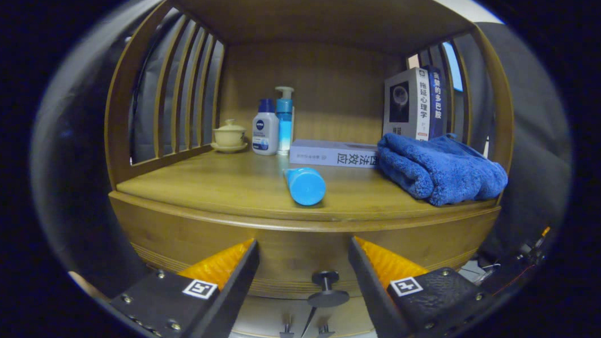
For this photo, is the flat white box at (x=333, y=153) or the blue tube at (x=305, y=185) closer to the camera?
the blue tube
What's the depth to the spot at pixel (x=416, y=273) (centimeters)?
7.5 cm
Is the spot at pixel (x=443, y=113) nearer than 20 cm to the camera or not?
nope
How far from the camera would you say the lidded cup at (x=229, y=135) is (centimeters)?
38.5 cm
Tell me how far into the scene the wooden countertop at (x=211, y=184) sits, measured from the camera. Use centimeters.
20.0 cm
